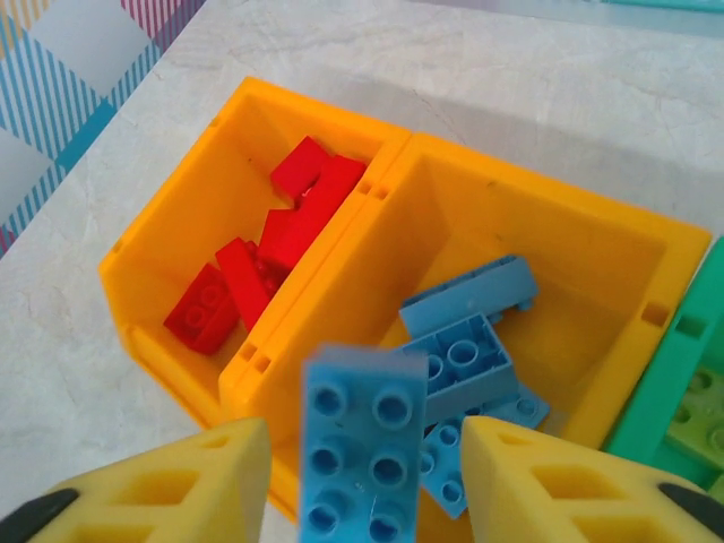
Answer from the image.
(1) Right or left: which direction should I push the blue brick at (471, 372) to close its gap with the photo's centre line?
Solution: left
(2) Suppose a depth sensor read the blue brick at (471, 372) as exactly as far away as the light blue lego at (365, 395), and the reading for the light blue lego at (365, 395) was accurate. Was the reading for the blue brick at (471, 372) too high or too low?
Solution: too low
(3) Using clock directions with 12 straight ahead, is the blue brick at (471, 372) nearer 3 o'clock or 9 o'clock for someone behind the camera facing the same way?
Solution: 3 o'clock
